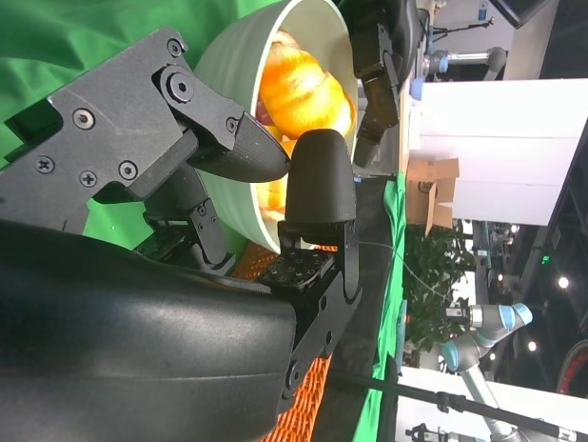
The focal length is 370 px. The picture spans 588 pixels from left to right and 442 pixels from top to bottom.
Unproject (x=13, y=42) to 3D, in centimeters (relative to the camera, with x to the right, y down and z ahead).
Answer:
(-13.5, -8.6, 17.9)

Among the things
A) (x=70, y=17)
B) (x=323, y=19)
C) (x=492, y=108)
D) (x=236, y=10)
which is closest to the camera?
(x=70, y=17)

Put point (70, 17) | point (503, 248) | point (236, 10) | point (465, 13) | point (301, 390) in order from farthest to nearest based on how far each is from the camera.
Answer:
1. point (503, 248)
2. point (465, 13)
3. point (301, 390)
4. point (236, 10)
5. point (70, 17)

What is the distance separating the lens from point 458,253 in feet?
13.698

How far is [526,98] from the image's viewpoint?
2.001 meters

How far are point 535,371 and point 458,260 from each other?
1812 mm

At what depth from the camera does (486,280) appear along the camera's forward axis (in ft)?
15.898

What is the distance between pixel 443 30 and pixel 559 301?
352.2 centimetres

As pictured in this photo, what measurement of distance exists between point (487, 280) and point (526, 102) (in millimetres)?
3430

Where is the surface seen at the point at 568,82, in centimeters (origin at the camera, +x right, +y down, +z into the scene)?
(144.5, -72.9, 189.7)

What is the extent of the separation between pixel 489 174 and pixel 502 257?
2.901 metres

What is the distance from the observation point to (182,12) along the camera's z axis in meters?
0.288

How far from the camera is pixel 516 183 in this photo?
7.706 ft

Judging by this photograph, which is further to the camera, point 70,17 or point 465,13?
point 465,13

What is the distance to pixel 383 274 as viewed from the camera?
1.087 m

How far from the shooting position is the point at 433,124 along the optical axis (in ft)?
7.300

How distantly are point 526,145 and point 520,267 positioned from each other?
310.2cm

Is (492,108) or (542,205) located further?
(542,205)

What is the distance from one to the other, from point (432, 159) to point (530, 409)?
1.460 m

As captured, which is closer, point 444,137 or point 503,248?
point 444,137

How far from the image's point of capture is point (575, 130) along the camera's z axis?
2.047 metres

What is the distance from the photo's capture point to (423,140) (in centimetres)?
230.4

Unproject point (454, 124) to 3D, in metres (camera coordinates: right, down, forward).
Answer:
(0.963, -0.580, 2.191)
